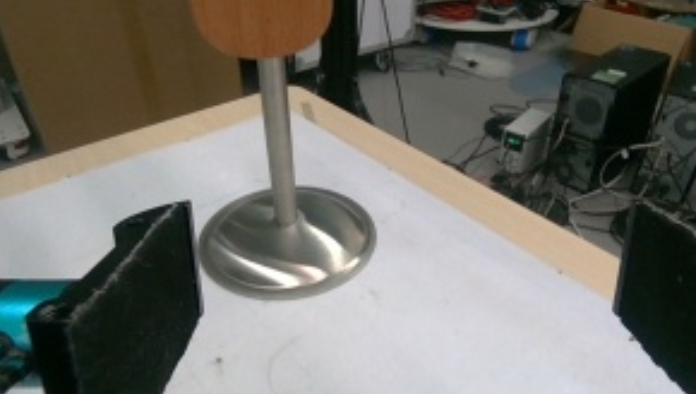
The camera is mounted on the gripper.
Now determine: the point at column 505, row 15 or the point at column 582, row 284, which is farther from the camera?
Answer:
point at column 505, row 15
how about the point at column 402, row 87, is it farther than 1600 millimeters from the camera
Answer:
Yes
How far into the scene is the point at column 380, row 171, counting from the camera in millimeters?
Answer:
527
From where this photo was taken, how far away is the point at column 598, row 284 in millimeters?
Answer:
391
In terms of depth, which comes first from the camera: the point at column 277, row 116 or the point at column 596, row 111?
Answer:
point at column 277, row 116
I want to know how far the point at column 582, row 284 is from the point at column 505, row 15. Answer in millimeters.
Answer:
2630
